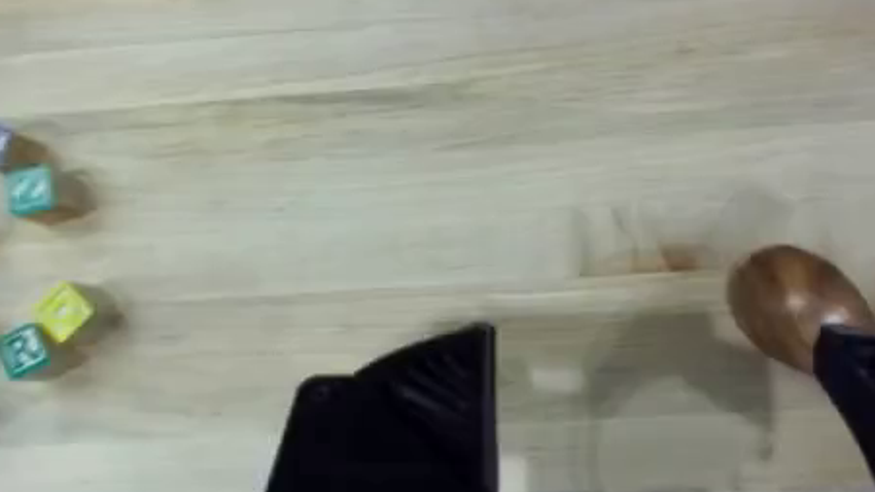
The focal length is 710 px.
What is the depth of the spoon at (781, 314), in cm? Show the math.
Real size ≈ 7.0 cm
Edge pixels: (747, 337), (843, 274)
Size in the image = √((843 - 747)² + (337 - 274)²) = 115 px
Depth = focal length · real size / size in the image = 710 · 7.0 / 115 = 43.2 cm
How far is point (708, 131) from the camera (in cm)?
47.1
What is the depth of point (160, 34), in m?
0.506
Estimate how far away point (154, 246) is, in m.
0.488
